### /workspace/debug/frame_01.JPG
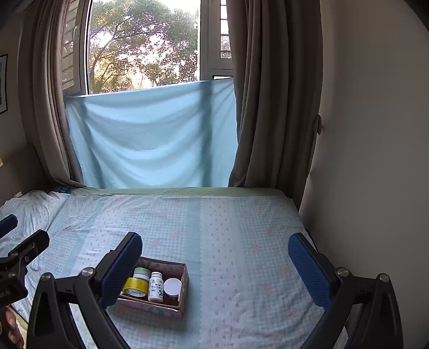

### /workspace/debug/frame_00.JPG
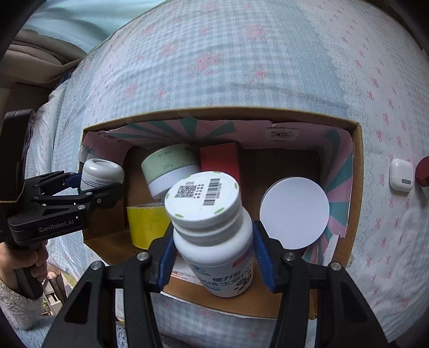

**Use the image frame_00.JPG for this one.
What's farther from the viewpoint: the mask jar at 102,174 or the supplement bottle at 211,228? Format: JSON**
{"answer": "mask jar"}

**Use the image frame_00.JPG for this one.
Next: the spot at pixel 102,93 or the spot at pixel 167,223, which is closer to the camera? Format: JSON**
{"answer": "spot at pixel 167,223"}

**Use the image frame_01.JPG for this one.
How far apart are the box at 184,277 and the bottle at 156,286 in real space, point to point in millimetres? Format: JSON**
{"answer_mm": 101}

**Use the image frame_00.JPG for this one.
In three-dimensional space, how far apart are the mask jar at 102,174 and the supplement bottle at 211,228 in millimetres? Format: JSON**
{"answer_mm": 142}

